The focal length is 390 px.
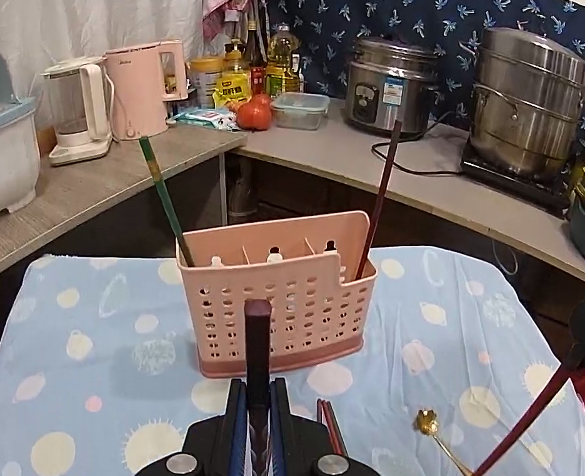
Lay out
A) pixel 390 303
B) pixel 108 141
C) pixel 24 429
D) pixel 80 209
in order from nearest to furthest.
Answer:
pixel 24 429
pixel 390 303
pixel 80 209
pixel 108 141

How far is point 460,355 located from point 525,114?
57.1 centimetres

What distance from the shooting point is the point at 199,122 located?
3.117 feet

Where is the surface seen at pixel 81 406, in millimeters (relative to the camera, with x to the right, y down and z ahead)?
(-218, 170, 328)

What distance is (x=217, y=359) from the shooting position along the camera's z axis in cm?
37.3

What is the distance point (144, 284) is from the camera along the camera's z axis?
48.4cm

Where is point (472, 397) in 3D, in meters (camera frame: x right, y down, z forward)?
(0.201, 0.166, 0.362)

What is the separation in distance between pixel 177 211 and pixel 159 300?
2.120 feet

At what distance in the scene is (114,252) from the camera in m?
1.045

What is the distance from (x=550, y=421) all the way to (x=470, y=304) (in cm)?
19.8

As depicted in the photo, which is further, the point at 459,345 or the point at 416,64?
the point at 416,64

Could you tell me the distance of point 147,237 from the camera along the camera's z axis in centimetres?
111.1

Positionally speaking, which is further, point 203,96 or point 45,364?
point 203,96

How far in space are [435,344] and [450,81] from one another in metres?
0.993

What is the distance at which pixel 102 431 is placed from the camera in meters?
0.309

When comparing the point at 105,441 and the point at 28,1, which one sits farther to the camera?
the point at 28,1

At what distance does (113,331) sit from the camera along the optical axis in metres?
0.420

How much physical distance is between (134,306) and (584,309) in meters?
0.468

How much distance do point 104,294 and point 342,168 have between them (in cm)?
54.0

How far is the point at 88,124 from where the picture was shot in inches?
29.06

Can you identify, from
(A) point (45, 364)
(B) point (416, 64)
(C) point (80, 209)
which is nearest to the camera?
(A) point (45, 364)

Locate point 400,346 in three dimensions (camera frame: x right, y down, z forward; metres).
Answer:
(0.128, 0.124, 0.426)

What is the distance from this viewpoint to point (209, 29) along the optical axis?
1.159 m
